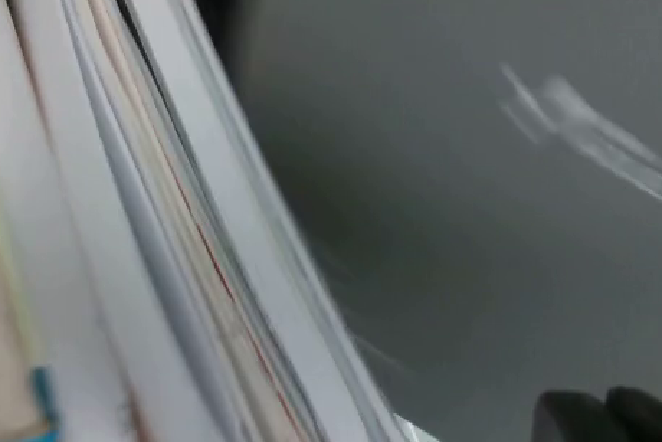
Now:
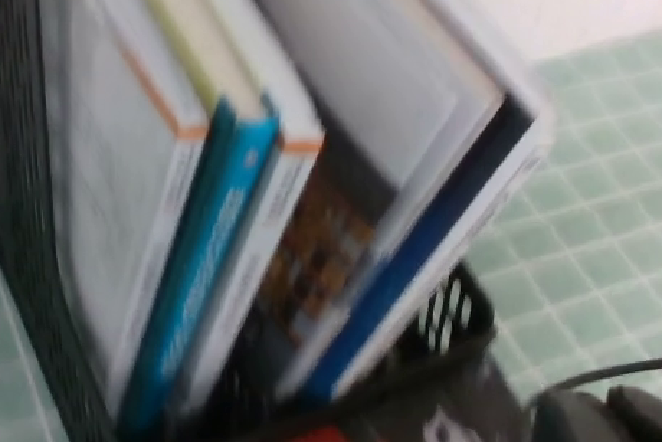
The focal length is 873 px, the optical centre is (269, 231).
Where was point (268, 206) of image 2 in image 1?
out of view
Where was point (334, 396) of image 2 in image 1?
out of view
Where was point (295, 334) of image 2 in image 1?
out of view
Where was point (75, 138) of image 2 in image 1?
out of view
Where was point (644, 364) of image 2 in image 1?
out of view
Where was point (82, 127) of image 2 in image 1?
out of view
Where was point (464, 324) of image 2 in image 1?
out of view
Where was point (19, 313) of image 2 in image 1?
out of view
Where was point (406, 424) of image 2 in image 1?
out of view
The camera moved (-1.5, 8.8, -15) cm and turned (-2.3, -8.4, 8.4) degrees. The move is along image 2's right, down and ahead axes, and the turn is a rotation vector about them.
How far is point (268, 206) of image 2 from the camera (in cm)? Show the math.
Match in image 1: out of view, so can't triangulate
Estimated depth ≈ 38.8 cm
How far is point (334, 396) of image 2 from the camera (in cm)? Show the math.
Match in image 1: out of view, so can't triangulate
Estimated depth ≈ 51.4 cm
